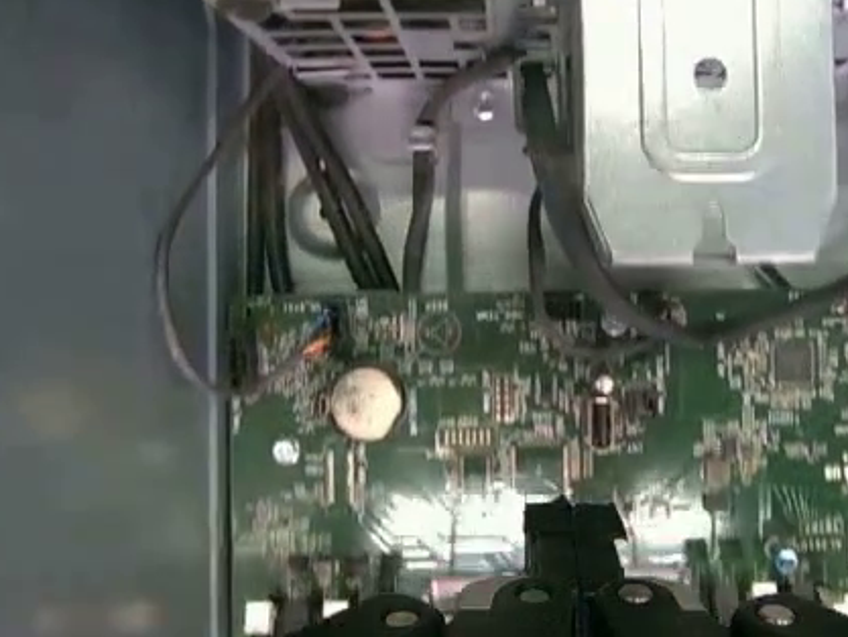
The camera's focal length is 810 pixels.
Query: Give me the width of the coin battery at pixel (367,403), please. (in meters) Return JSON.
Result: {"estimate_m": 0.02}
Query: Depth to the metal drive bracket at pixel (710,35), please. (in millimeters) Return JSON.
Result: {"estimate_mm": 154}
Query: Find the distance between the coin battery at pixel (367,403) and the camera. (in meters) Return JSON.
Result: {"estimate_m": 0.23}
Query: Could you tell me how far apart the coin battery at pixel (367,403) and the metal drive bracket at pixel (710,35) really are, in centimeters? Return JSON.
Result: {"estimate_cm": 14}
